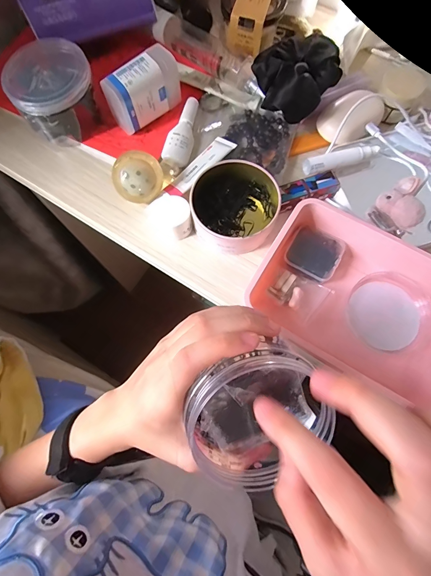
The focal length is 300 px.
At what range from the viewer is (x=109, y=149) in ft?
1.264

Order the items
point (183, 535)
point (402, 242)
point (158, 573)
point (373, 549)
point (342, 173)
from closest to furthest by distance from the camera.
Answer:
point (373, 549) < point (158, 573) < point (183, 535) < point (402, 242) < point (342, 173)

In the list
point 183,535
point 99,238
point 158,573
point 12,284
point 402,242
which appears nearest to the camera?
point 158,573

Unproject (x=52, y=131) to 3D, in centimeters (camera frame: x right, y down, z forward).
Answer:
(-19.4, -18.7, 36.2)

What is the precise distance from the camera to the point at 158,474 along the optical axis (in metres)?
0.309

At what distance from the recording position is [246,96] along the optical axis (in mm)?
389

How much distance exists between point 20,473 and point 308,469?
27.0 centimetres

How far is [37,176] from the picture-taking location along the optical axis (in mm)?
383

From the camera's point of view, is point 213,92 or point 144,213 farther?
point 213,92

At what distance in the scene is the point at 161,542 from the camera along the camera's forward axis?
0.216 m

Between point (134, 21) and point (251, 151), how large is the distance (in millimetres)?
233

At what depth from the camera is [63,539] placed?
18.5 centimetres

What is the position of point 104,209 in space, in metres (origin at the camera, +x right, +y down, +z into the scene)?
(-0.135, -0.096, 0.368)

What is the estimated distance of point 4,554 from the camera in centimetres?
17.0

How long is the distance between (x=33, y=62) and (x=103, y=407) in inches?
15.04

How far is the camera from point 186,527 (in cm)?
23.6

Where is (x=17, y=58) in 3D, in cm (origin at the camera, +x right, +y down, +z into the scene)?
(-22.1, -25.6, 33.8)

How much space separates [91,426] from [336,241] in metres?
0.298

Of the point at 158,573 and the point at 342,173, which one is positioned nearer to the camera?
the point at 158,573

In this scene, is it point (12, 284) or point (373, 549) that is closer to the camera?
point (373, 549)

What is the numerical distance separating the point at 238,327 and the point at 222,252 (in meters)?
0.177

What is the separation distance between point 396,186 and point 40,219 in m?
0.632

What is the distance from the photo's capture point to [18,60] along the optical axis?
338 mm
